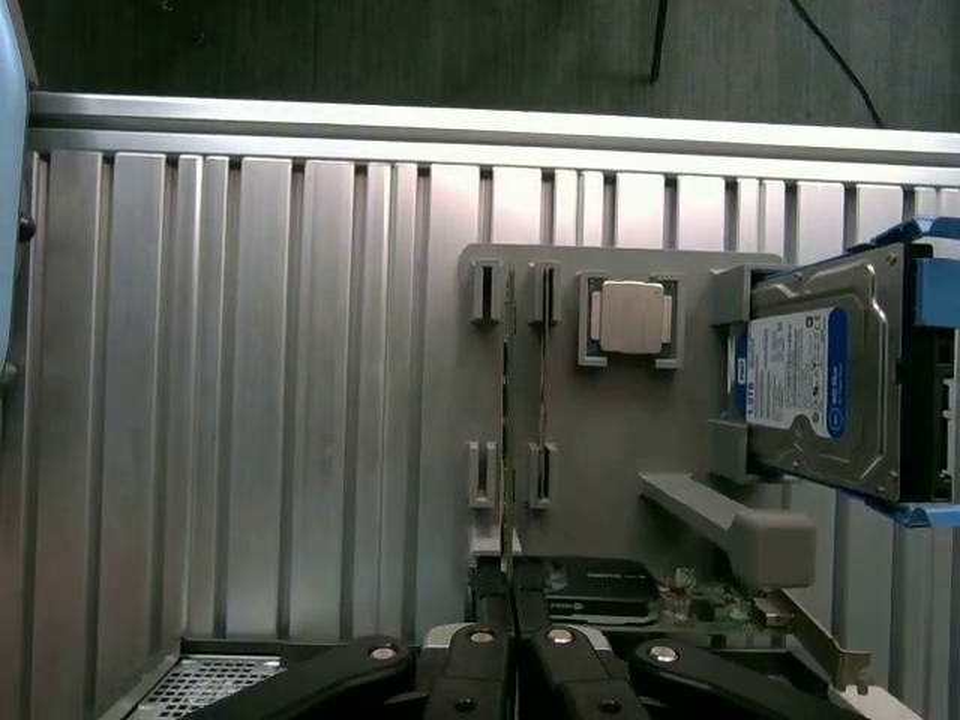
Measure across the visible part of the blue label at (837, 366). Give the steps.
True size ≈ 5.7 cm
Opposite edges: (837, 308), (837, 437)
Size in pixels = 437 - 308 = 129 px
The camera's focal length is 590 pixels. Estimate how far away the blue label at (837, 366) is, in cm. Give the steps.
Distance from the camera = focal length * true size / size in pixels = 590 * 5.7 / 129 = 26.1 cm
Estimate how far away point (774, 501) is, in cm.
37.4
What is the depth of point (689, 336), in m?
0.372
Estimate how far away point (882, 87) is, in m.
1.278
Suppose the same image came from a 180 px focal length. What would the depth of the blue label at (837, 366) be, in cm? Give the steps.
Distance from the camera = focal length * true size / size in pixels = 180 * 5.7 / 129 = 8.0 cm
